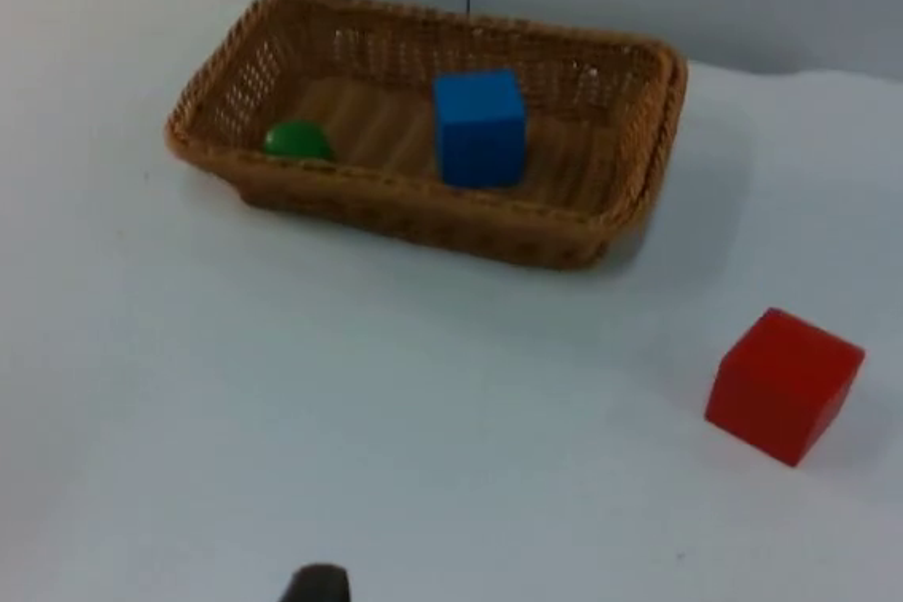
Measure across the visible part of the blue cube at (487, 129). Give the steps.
Physical size ≈ 5.1 cm
Edges: (437, 132), (524, 127)
Size in the image = √((524 − 437)² + (132 − 127)²) = 87 px
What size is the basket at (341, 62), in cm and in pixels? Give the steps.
Physical size ≈ 29.2 cm
Edges: (184, 92), (666, 163)
Size in the image = √((666 − 184)² + (163 − 92)²) = 487 px
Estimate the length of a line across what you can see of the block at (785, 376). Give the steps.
Physical size ≈ 6.2 cm
Edges: (752, 443), (810, 326)
Size in the image = √((810 − 752)² + (443 − 326)²) = 131 px
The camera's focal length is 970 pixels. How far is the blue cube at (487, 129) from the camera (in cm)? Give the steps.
Depth = focal length × physical size / size in the image = 970 × 5.1 / 87 = 56.9 cm
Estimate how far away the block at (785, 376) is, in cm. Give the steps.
Depth = focal length × physical size / size in the image = 970 × 6.2 / 131 = 45.9 cm
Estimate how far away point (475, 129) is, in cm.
56.5
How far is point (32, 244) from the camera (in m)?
0.60
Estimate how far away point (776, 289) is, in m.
0.55
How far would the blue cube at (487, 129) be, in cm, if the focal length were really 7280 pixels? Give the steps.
Depth = focal length × physical size / size in the image = 7280 × 5.1 / 87 = 426.8 cm
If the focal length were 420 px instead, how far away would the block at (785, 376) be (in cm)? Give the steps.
Depth = focal length × physical size / size in the image = 420 × 6.2 / 131 = 19.9 cm
